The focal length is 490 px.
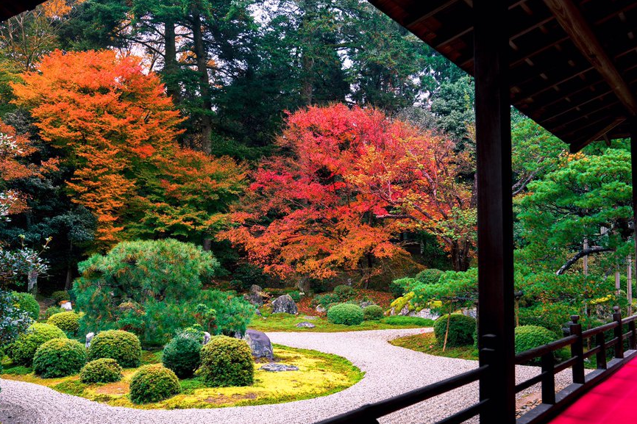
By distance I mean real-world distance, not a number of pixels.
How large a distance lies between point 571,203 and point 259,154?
12.7 meters

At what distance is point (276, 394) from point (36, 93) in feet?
39.4

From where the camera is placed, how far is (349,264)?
53.6ft

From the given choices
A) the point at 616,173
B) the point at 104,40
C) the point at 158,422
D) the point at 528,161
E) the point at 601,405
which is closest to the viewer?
the point at 601,405

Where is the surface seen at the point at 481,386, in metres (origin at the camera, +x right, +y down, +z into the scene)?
(0.92, 0.99, 2.73)

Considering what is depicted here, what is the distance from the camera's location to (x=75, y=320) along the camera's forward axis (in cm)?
999

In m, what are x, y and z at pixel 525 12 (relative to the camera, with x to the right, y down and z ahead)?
(1.57, -1.51, 3.81)

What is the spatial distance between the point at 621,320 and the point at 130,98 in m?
14.3

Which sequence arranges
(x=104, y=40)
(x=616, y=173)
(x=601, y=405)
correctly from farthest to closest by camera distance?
(x=104, y=40), (x=616, y=173), (x=601, y=405)

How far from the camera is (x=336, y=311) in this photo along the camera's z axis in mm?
13653

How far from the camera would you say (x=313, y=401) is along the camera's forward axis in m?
6.05

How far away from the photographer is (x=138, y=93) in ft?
49.7

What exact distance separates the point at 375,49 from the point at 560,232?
1379 centimetres

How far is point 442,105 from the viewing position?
1754cm

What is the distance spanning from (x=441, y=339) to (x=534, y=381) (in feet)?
22.0

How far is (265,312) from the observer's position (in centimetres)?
1520

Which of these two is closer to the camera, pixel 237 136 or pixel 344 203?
pixel 344 203

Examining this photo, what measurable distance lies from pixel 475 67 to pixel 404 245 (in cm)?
1585

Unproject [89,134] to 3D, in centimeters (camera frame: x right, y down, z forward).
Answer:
(-673, -228, 1446)

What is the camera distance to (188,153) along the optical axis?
53.2ft

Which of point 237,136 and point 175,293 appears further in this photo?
point 237,136

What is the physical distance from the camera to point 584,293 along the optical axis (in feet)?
24.3

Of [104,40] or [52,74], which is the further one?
[104,40]
